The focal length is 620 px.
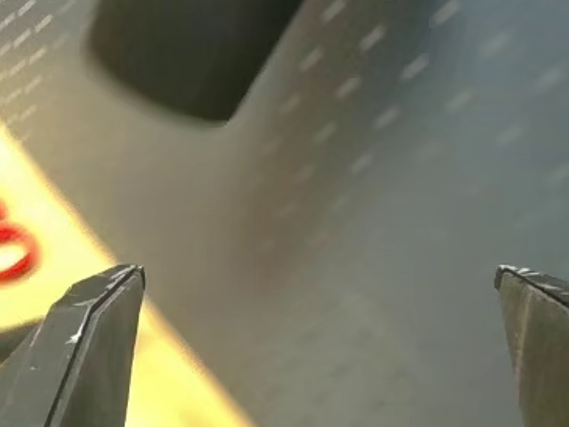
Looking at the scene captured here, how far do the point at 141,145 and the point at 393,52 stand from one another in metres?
0.182

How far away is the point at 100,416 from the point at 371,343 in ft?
0.706

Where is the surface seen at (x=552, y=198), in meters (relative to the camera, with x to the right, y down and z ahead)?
(0.100, -0.005, 0.233)

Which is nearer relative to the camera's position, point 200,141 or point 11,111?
point 200,141

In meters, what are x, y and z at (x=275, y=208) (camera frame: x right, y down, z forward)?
(-0.005, -0.003, 0.324)

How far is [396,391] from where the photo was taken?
0.955ft

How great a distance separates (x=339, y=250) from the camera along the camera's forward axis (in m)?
0.300

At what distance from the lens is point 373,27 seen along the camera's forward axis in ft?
0.887

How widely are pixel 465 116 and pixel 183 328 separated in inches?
8.75

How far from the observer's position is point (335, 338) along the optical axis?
310 millimetres

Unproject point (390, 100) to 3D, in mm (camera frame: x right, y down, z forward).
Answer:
(46, -48, 271)

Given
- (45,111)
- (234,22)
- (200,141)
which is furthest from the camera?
(45,111)

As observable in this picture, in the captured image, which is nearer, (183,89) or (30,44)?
(183,89)

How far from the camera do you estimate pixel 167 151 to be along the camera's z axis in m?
0.371

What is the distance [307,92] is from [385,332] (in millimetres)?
119

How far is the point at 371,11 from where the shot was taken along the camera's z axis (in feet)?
0.885

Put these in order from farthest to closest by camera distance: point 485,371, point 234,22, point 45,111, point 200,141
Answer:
point 45,111 > point 200,141 > point 485,371 > point 234,22

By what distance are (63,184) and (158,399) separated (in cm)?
18.2

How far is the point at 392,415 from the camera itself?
29.4 centimetres

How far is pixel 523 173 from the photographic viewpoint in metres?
0.239

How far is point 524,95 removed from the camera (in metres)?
0.234

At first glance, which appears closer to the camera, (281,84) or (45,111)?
(281,84)

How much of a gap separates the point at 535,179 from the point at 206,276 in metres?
0.198
